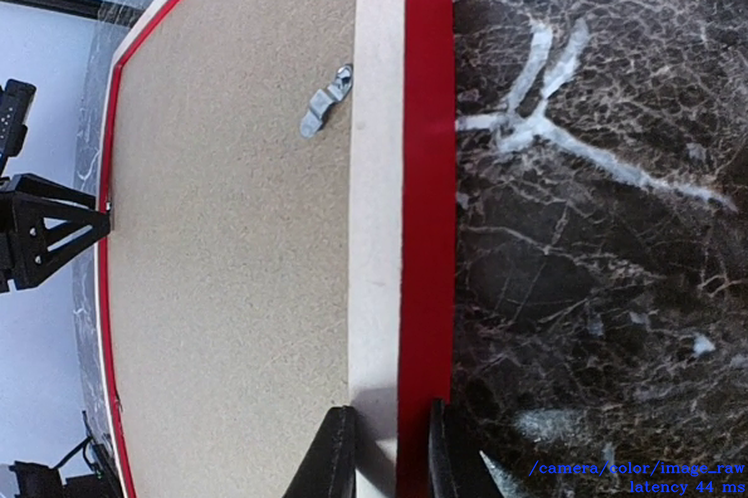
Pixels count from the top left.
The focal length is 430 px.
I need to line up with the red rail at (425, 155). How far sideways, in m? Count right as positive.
0.007
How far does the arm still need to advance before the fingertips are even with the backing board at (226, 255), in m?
0.072
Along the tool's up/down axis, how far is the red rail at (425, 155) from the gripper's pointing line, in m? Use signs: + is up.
0.056
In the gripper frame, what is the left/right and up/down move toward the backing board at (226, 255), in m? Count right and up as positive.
-0.064, 0.002
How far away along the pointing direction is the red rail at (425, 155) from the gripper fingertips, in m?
0.029
